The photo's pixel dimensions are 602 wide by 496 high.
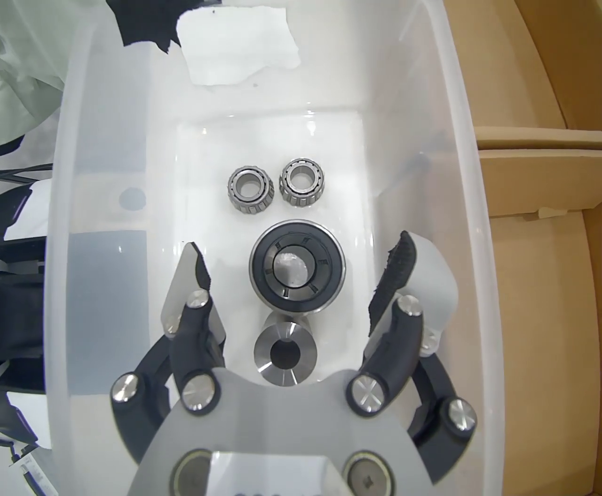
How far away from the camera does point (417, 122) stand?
128 millimetres

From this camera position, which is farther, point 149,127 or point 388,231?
point 149,127

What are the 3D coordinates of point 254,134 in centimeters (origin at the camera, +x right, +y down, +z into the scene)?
(-3.6, -9.4, 20.1)

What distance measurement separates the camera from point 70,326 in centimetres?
9.4

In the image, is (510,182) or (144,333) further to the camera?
(144,333)

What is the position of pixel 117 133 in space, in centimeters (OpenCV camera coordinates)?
(-10.9, -6.6, 13.5)

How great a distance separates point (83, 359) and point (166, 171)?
0.154 m

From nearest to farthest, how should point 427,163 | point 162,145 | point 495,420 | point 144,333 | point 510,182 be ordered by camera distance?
1. point 495,420
2. point 427,163
3. point 510,182
4. point 144,333
5. point 162,145

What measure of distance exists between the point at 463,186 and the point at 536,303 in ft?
0.586

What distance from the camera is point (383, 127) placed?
0.176 m

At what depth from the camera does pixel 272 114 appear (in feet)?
0.665

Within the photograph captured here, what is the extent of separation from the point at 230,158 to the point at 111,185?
0.096 metres

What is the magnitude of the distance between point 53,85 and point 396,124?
524mm

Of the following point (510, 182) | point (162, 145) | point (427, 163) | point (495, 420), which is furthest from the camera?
point (162, 145)

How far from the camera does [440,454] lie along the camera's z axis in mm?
57

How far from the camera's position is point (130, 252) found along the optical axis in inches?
7.50

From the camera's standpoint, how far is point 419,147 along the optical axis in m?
0.128

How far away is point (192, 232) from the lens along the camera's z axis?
0.632 ft

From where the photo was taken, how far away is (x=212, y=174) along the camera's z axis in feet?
0.650

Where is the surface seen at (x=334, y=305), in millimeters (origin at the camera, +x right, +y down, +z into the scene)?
(33, 55, 185)

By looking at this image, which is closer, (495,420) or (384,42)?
(495,420)

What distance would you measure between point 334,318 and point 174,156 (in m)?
0.199

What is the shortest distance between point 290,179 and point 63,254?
0.467ft
